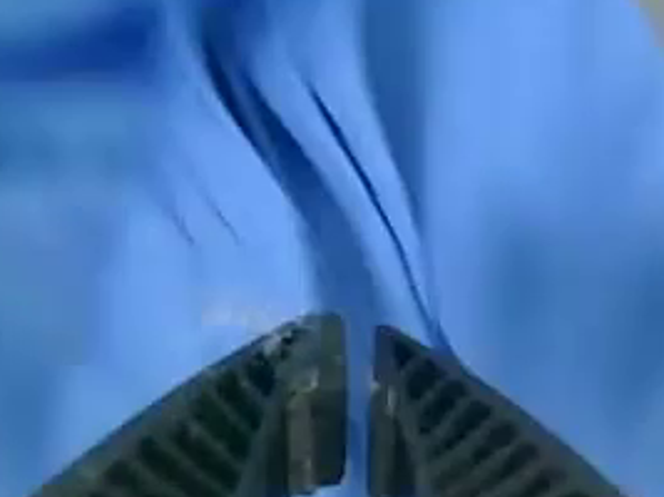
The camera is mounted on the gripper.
What distance separates the blue shirt at column 553, row 192 from the camera (cm)? Digits only.
=> 18.6
What is the Euclidean distance between the blue shirt at column 553, row 192 and the spot at column 36, row 289 (cm)? Digits only.
=> 8.7
Please compare the spot at column 473, row 48 and the spot at column 177, row 431 and say which is nearer to the camera.
=> spot at column 177, row 431
What distance separates the spot at column 123, row 242 from the camera (cm)? Digits only.
=> 18.9
Work out how far the spot at column 220, row 98 is from the camera's viewpoint. Use cm. Digits only.
=> 18.1
What distance separates the spot at column 473, row 48 from the spot at column 177, row 431 (cm)? Digits only.
=> 9.1
